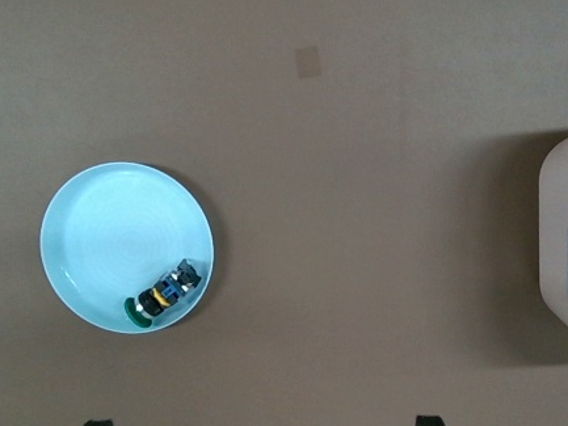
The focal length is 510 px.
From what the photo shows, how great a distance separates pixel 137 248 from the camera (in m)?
0.556

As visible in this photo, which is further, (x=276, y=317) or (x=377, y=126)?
(x=276, y=317)

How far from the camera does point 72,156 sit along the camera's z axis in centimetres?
54.8

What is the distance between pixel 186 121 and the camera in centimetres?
53.5

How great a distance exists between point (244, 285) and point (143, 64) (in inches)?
9.94

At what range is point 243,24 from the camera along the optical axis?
1.701 ft

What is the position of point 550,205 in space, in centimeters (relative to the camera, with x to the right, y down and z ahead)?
(25.1, -0.7, 46.9)

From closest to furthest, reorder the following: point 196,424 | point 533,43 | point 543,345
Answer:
point 533,43 → point 543,345 → point 196,424

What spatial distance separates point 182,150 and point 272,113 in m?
0.101

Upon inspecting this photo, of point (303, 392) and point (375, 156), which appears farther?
point (303, 392)

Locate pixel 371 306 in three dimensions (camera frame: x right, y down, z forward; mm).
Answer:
(96, 102, 549)

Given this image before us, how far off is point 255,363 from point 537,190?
35.7cm

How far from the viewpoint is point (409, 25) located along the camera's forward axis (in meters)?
0.508

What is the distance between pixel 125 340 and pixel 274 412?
189 millimetres

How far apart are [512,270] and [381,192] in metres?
0.166

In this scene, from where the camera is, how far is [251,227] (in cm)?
54.6

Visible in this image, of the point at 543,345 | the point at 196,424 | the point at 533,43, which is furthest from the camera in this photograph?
the point at 196,424

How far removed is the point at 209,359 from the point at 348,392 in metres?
0.161

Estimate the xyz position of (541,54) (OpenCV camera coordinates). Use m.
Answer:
(0.257, -0.159, 0.504)

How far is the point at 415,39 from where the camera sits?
0.510 metres

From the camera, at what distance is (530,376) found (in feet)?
1.799

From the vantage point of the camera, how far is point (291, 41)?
518mm

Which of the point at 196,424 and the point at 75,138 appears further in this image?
the point at 196,424
